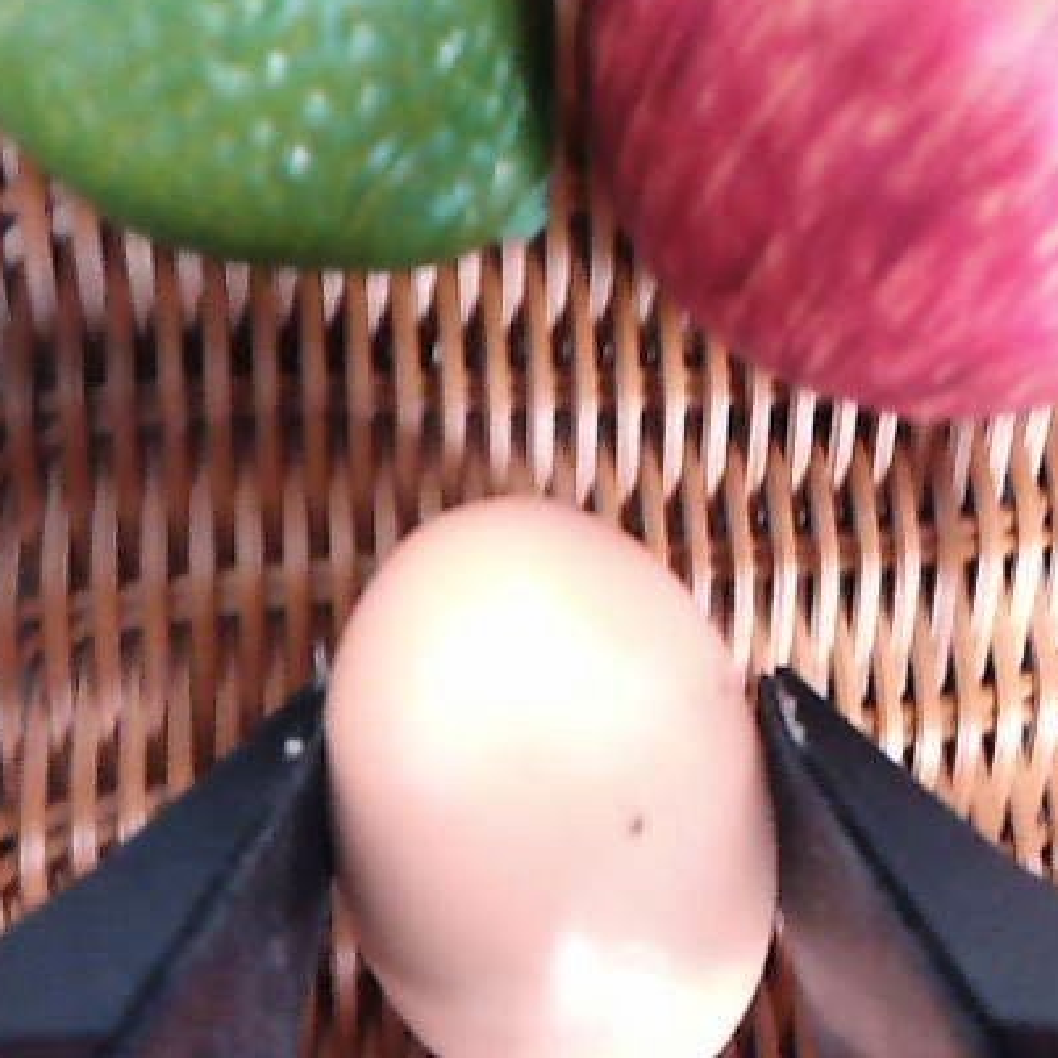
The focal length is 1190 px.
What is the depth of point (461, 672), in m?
0.104
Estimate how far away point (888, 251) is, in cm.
8.7
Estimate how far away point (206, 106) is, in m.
0.092
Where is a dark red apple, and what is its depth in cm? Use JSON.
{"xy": [982, 85], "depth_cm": 7.7}
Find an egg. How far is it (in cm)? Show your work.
Location: (548, 788)
Endpoints: (330, 777), (764, 777)
Size in the image = 764 − 330 = 434 px
Physical size ≈ 4.0 cm
Distance = focal length × physical size / size in the image = 1190 × 4.0 / 434 = 11.0 cm
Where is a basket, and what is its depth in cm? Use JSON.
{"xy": [51, 490], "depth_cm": 13.5}
